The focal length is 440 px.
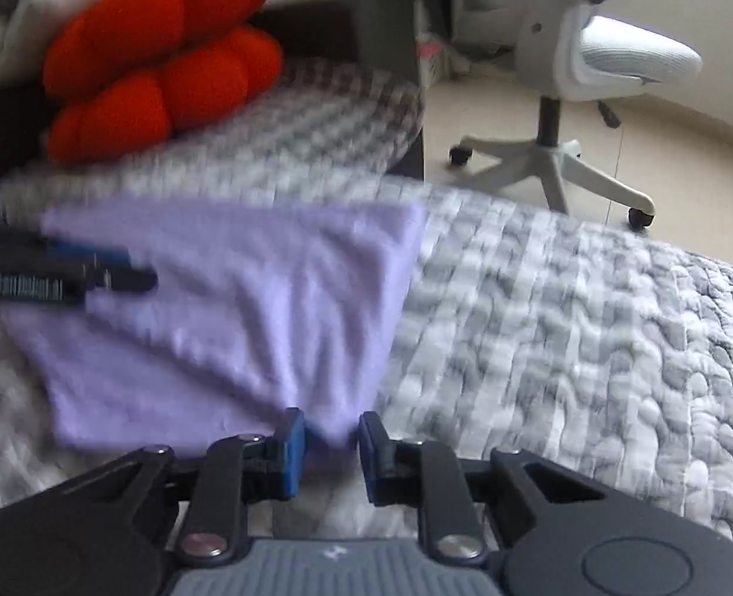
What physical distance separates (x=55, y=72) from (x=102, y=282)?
0.462 metres

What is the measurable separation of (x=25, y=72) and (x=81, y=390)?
648mm

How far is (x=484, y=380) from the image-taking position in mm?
189

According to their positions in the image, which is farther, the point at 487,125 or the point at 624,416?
the point at 487,125

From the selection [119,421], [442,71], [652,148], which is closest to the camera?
[119,421]

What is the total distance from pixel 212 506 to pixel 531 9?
0.671 metres

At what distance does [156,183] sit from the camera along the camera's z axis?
14.10 inches

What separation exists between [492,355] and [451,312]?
0.112ft

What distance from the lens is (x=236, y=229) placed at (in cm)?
28.1

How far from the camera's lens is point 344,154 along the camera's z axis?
52.1cm

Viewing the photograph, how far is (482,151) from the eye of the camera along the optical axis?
1.074 m

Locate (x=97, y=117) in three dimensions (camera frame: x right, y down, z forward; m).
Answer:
(-0.328, -0.230, 0.435)

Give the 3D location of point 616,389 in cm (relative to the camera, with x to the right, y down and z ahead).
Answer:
(11.5, 4.0, 17.4)

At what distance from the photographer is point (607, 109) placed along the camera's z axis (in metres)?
0.679

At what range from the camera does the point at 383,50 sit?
59.3cm

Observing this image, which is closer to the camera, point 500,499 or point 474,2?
point 500,499

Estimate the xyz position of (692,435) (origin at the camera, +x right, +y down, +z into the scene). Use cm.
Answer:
(15.0, 6.0, 15.0)

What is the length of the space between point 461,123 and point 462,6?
2.831ft

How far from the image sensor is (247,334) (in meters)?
0.215

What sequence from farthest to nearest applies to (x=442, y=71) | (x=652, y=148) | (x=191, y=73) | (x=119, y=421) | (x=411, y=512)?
(x=442, y=71) > (x=652, y=148) > (x=191, y=73) > (x=119, y=421) > (x=411, y=512)

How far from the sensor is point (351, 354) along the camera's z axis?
0.198 metres

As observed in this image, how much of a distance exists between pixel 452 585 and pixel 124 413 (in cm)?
18.7

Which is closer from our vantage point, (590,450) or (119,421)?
(590,450)
